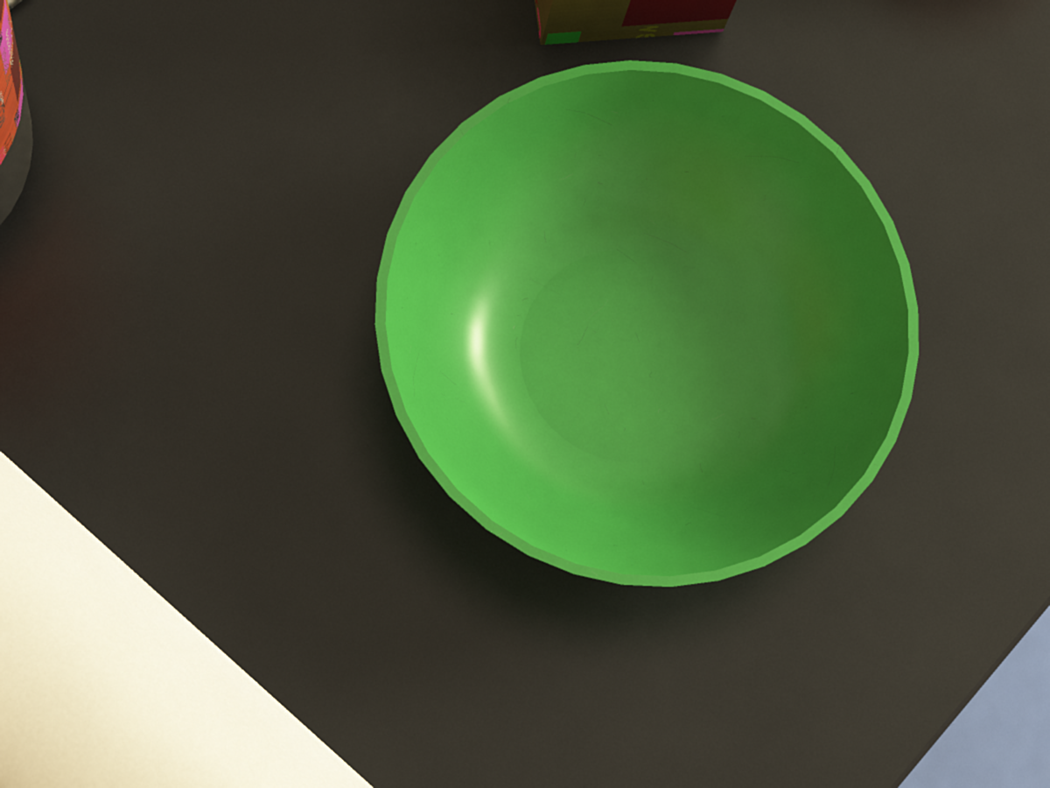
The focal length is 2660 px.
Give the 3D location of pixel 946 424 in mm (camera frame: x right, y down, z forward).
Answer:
(130, 9, 819)

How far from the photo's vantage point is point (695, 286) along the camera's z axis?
81.8 cm

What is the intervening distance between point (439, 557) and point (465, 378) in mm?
54

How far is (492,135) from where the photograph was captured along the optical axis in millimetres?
790

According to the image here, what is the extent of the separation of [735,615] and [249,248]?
7.26 inches

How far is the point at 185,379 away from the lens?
79.8 centimetres

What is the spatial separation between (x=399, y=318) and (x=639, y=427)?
0.084m

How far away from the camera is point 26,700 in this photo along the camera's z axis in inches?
16.15

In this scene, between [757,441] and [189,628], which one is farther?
[757,441]

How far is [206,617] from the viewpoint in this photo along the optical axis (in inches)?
30.68

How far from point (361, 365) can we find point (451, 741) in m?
0.117

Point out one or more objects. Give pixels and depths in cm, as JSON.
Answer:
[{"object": "bowl", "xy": [647, 323], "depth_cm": 81.3}]

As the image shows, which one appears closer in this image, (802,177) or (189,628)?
(189,628)

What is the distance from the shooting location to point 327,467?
0.795 m

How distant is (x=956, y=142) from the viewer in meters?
0.844

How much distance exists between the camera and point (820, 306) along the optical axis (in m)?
0.807

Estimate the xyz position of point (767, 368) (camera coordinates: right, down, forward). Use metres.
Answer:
(0.074, -0.008, 0.812)
